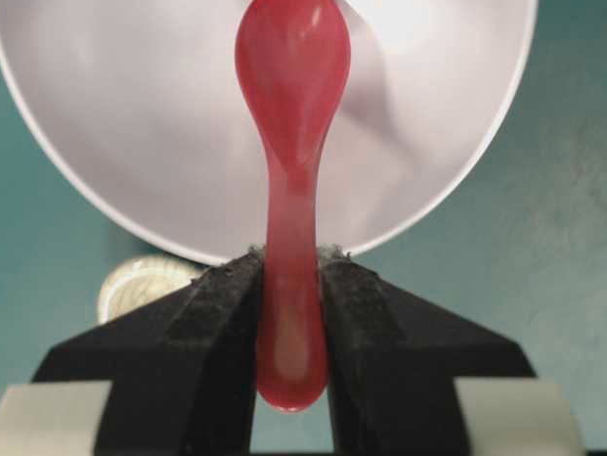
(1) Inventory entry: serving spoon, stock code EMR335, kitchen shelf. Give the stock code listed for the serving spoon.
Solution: EMR335
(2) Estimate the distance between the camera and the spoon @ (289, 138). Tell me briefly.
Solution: Somewhere near 16.7 centimeters.
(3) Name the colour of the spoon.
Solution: The spoon is red.
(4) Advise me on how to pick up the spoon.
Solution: Grip it by the handle.
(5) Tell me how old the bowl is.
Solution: Can't tell from the photo.
